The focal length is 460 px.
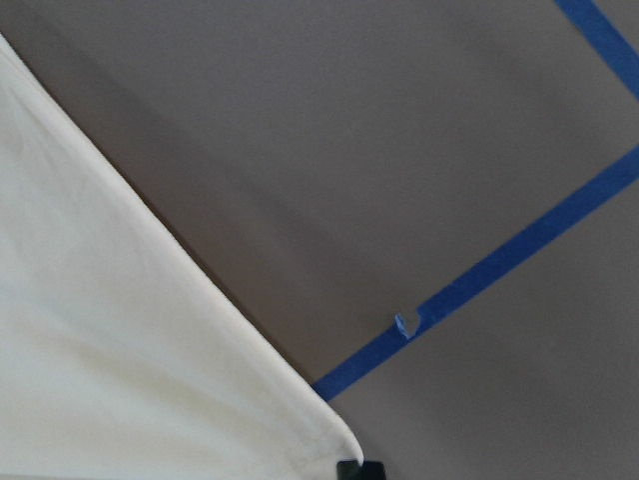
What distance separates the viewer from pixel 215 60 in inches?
7.96

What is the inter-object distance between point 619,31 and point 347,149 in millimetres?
111

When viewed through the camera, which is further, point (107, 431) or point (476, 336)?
point (107, 431)

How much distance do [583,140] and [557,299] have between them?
62 millimetres

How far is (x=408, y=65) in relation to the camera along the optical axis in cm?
18.7

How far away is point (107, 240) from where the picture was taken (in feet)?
0.69

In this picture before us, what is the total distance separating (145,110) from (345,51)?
94 mm

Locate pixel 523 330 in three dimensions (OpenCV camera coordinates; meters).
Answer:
(0.082, 0.037, 0.186)

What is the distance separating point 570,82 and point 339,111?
0.09 m

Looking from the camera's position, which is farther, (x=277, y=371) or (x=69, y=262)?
(x=69, y=262)

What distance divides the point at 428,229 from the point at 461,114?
0.156 ft

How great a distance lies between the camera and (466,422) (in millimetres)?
192

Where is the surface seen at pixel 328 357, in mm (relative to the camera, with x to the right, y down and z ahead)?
(4, 52, 201)

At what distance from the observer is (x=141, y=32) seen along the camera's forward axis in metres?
0.21

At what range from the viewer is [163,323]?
0.21 meters

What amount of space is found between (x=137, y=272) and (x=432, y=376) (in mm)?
137

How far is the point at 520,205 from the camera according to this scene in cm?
18.3

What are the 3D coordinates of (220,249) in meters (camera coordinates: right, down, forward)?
(-0.045, 0.005, 0.208)

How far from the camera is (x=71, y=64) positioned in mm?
215

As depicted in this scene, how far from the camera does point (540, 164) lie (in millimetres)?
180

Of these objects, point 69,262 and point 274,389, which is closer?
point 274,389
